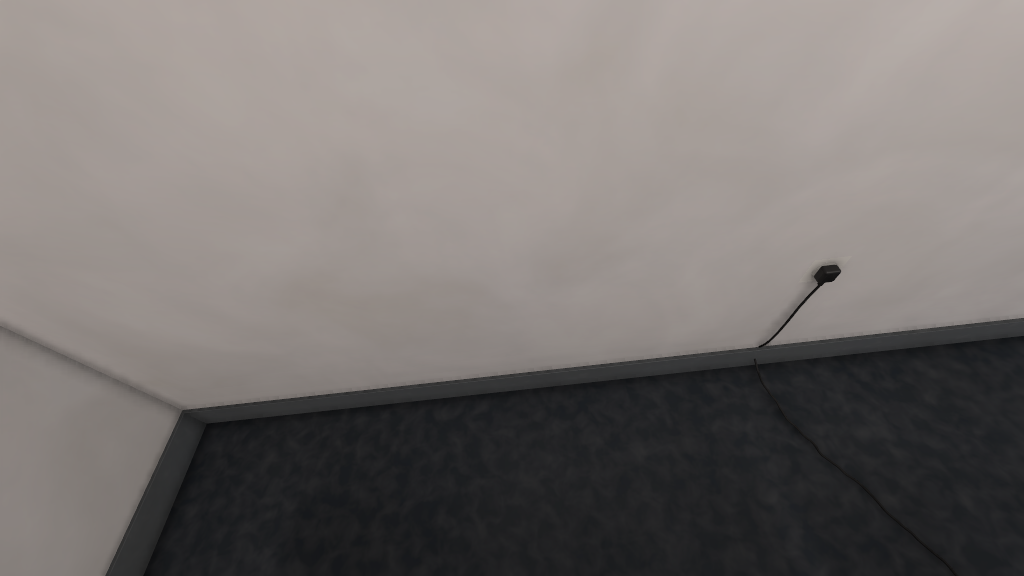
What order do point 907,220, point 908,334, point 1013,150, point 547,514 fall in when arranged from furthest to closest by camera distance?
point 908,334 > point 547,514 > point 907,220 > point 1013,150

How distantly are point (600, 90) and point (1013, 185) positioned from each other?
2.681 feet

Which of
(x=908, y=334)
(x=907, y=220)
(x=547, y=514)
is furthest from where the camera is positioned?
(x=908, y=334)

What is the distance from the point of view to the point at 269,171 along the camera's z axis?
58.8 centimetres

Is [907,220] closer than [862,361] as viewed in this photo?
Yes

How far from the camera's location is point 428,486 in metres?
1.110

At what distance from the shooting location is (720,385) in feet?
3.906

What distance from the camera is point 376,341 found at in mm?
989

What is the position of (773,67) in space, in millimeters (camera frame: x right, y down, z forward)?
(346, -291, 515)

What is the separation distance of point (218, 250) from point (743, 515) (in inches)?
51.97

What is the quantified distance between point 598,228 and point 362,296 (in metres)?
0.514

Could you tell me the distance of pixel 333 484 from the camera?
114.2 centimetres

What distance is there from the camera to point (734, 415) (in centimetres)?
113.3

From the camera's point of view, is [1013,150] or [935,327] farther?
[935,327]

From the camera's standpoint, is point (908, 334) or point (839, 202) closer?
point (839, 202)

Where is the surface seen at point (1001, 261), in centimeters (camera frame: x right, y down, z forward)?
(111.9, -6.1, 89.0)

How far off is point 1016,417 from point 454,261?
5.088ft

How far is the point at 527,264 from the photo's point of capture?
0.793 meters

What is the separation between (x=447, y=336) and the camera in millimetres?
992

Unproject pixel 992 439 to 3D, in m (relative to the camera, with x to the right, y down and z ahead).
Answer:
(1.263, 0.398, 1.024)

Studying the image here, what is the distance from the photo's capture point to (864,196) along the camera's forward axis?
70.6cm

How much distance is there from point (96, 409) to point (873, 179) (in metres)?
1.797

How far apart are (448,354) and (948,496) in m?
1.298
